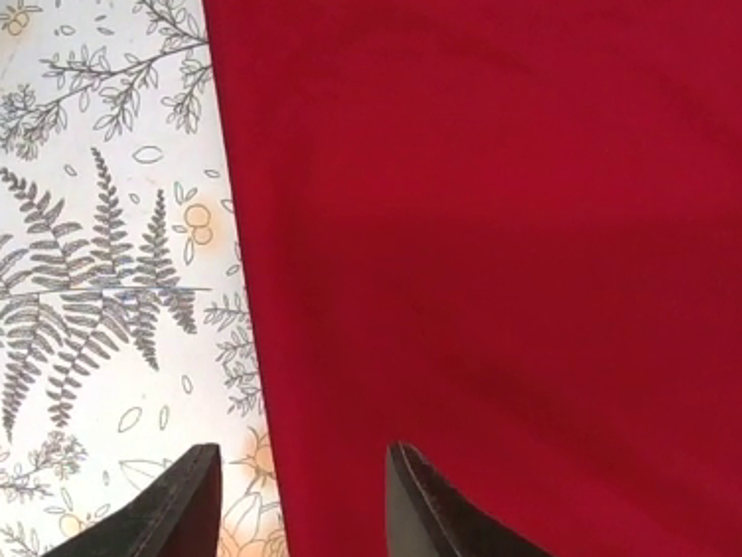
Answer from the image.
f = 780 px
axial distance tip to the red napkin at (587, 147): 4.4 inches
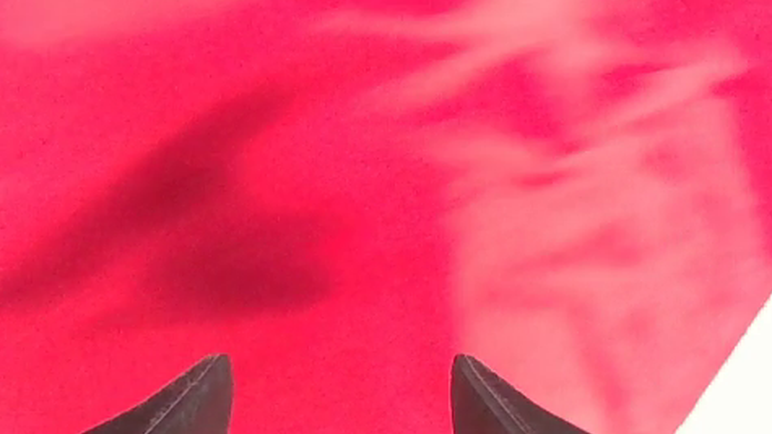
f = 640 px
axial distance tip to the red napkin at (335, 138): 3.1 inches
